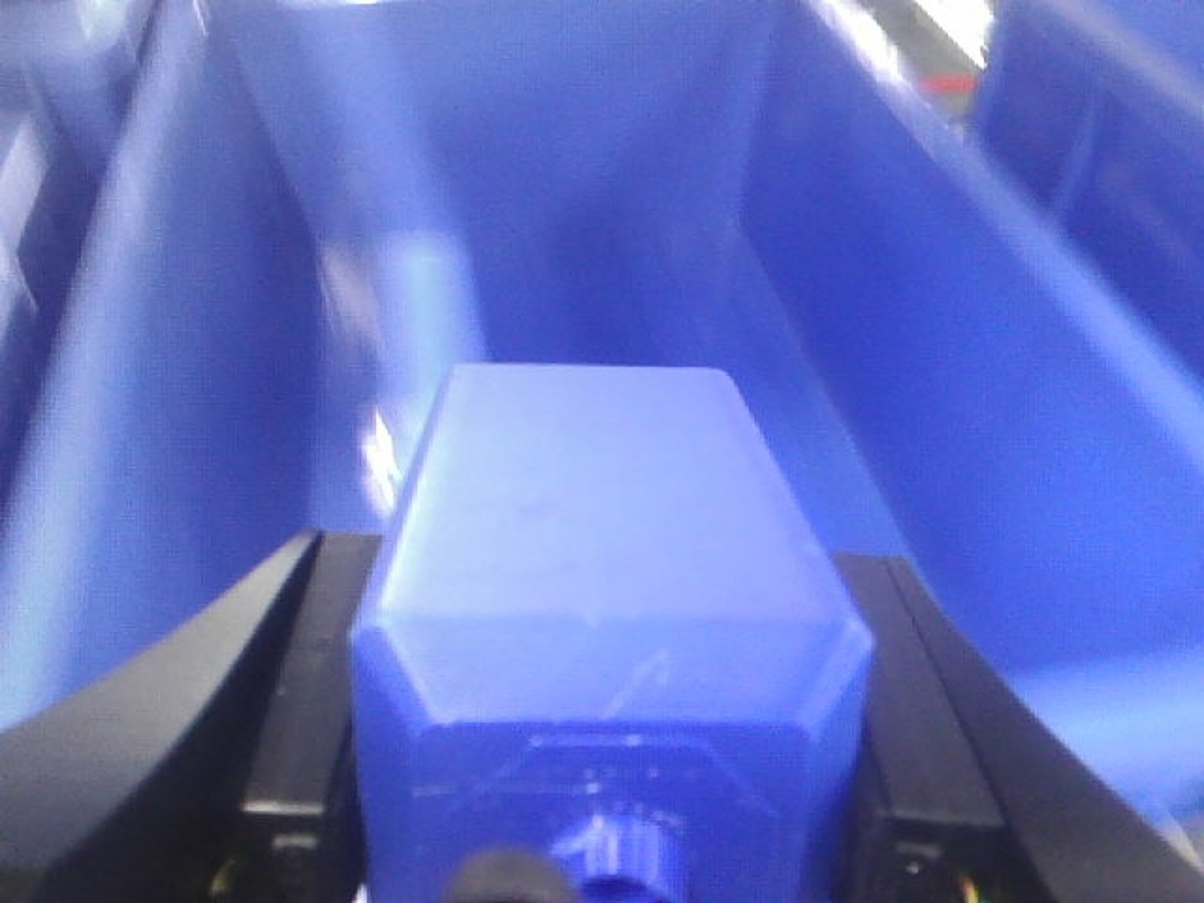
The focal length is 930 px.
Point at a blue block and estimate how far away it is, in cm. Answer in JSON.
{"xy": [612, 644], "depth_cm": 7.5}
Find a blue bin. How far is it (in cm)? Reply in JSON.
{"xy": [362, 196], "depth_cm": 58.5}
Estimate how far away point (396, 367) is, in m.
0.534
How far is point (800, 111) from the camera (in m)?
0.521
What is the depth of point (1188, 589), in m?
0.286
